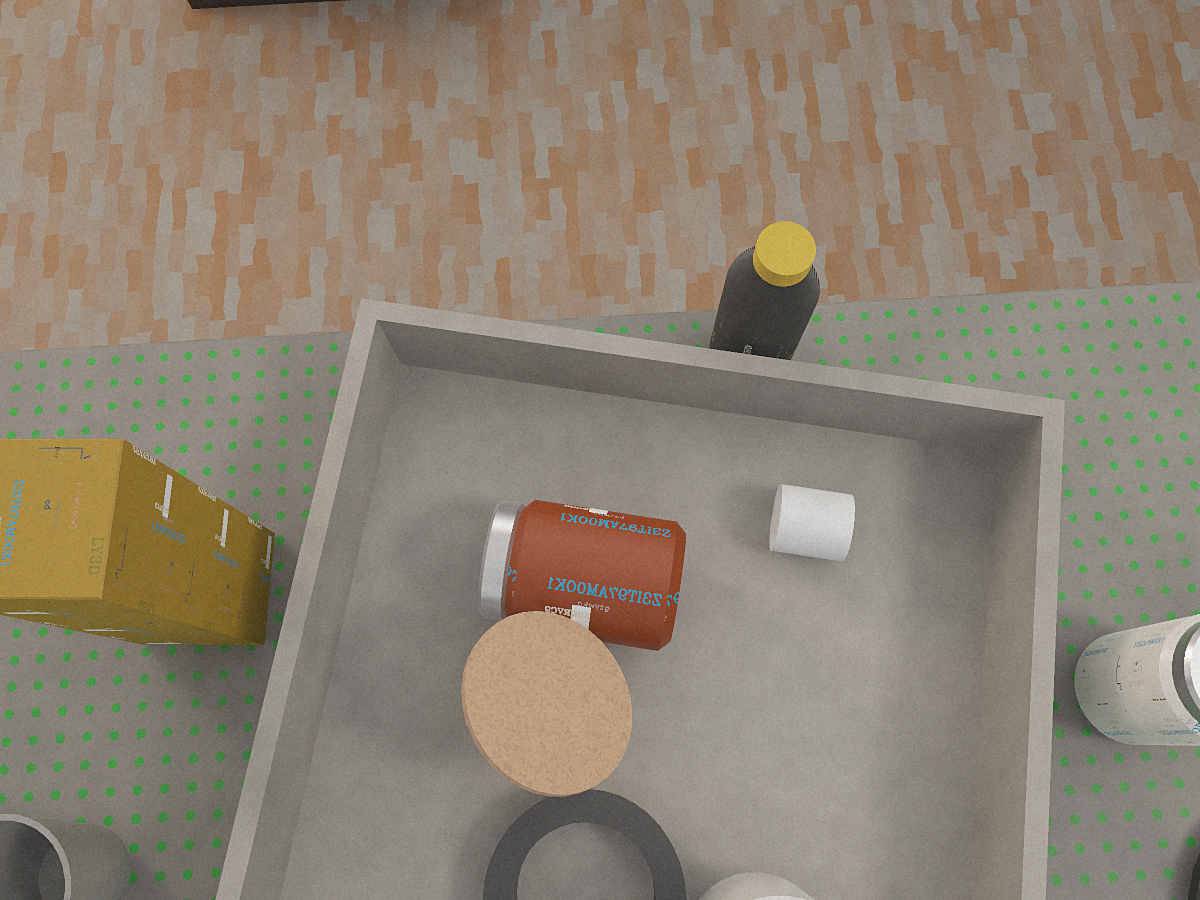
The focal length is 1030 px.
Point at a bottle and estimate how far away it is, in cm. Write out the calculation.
Position in the image: (769, 294)
Opposite edges: (726, 279), (817, 302)
Size in the image = sqrt((817 - 726)**2 + (302 - 279)**2) = 94 px
True size ~ 5.0 cm
Distance from the camera = focal length * true size / size in the image = 1030 * 5.0 / 94 = 54.8 cm
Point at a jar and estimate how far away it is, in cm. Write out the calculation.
Position in the image: (585, 569)
Opposite edges: (482, 557), (679, 588)
Size in the image = sqrt((679 - 482)**2 + (588 - 557)**2) = 199 px
True size ~ 10.6 cm
Distance from the camera = focal length * true size / size in the image = 1030 * 10.6 / 199 = 54.9 cm
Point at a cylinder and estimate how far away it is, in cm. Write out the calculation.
Position in the image: (812, 522)
Opposite edges: (772, 516), (852, 529)
Size in the image = sqrt((852 - 772)**2 + (529 - 516)**2) = 81 px
True size ~ 4.6 cm
Distance from the camera = focal length * true size / size in the image = 1030 * 4.6 / 81 = 58.5 cm
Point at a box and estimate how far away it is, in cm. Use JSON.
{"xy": [126, 547], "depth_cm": 43.6}
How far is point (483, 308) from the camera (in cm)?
166.2
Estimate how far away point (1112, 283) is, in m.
1.663
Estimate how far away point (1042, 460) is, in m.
0.559
